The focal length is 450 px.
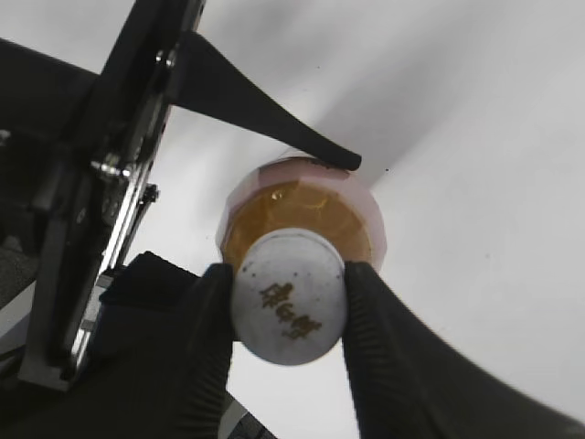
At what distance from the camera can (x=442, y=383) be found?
68 mm

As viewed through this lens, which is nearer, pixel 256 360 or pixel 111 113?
pixel 111 113

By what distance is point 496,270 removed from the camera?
0.33 m

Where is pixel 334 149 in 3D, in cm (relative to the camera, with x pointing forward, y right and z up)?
(16.9, 1.5, 2.0)

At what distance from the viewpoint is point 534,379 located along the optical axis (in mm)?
333

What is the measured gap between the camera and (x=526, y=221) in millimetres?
319

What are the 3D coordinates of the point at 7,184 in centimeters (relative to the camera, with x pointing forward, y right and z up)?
(12.7, -8.1, 0.5)

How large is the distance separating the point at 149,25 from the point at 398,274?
247 millimetres

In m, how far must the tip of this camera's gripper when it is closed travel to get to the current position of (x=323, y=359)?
0.24

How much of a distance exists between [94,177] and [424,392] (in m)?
0.12

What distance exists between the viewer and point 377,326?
0.282ft

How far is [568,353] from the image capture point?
329mm

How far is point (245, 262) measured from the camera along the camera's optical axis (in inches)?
4.45

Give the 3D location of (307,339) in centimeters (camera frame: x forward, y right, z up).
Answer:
(10.9, 0.3, -3.3)

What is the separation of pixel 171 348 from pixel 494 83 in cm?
29.9

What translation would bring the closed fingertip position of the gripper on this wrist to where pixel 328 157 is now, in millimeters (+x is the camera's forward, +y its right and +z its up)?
(47, 14, 42)

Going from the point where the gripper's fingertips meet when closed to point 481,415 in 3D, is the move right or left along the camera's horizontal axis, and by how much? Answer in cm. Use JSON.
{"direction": "right", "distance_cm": 2.5}

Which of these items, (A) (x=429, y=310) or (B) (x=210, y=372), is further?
(A) (x=429, y=310)

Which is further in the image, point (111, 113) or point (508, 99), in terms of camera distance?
point (508, 99)

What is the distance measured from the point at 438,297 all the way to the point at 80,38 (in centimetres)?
31.9

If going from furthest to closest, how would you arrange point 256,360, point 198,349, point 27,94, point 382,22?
point 256,360 → point 382,22 → point 27,94 → point 198,349

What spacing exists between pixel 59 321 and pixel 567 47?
0.34 m

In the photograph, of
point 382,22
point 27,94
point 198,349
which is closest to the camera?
point 198,349

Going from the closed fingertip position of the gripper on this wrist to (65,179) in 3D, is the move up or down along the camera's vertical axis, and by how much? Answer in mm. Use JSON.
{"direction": "up", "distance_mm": 32}

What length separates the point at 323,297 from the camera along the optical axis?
0.11 meters

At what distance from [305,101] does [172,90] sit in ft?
0.57

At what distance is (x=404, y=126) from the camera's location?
1.039ft
